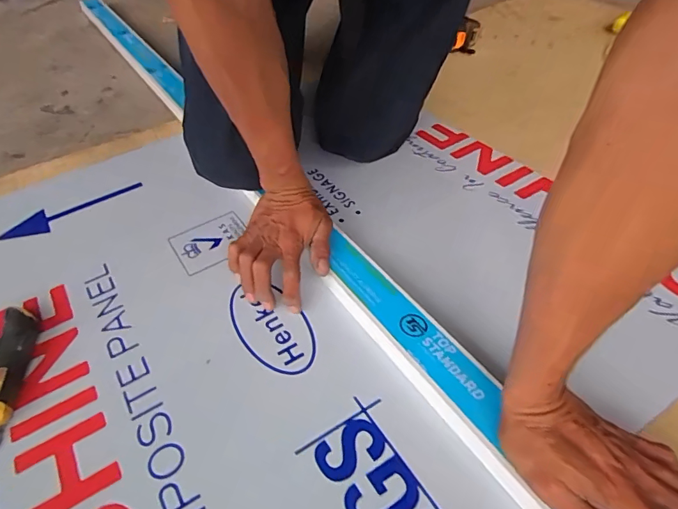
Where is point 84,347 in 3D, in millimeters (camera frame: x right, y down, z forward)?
(-264, 96, 417)

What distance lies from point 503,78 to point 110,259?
72.6 cm

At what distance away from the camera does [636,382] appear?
0.439 m

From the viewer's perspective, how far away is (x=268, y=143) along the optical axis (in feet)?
1.337

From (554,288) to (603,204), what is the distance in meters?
0.060

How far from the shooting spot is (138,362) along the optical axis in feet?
1.345

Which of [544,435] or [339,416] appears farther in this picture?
[339,416]

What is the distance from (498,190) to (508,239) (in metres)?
0.077

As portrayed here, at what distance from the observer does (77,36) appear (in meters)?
0.986

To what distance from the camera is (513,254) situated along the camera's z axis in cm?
55.3

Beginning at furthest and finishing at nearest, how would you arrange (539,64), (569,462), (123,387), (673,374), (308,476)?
(539,64)
(673,374)
(123,387)
(308,476)
(569,462)

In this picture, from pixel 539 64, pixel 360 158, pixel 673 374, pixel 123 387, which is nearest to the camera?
pixel 123 387

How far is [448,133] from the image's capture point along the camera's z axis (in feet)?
2.288

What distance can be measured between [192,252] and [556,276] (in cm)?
38.8

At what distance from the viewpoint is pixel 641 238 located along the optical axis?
0.221 m

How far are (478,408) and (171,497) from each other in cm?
25.7

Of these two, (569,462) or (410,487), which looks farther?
(410,487)

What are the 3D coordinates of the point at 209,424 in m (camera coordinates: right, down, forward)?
(-0.115, 0.150, 0.372)

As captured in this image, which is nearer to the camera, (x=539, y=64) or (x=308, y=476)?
(x=308, y=476)

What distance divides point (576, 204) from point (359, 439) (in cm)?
24.9

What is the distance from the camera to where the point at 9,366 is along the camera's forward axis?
0.379 m

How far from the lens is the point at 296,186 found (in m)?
0.485

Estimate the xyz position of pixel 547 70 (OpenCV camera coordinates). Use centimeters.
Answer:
(36.1, -32.8, 84.5)
